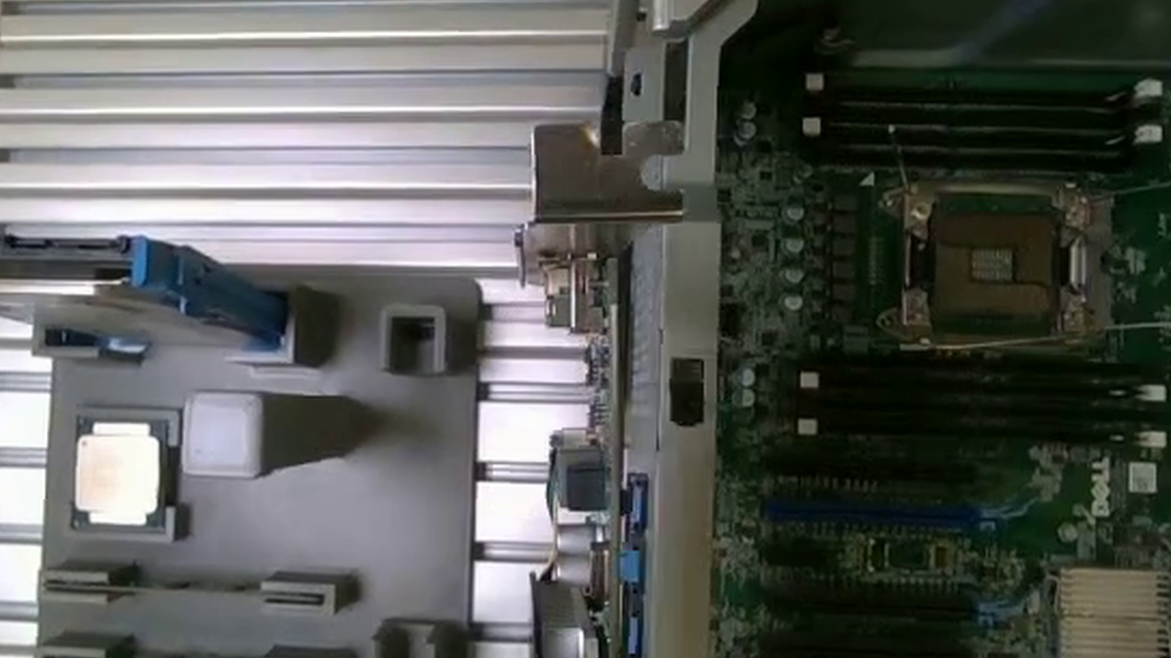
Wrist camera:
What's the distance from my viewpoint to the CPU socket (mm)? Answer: Estimated at 386 millimeters.
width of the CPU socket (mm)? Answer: Just about 85 millimeters.
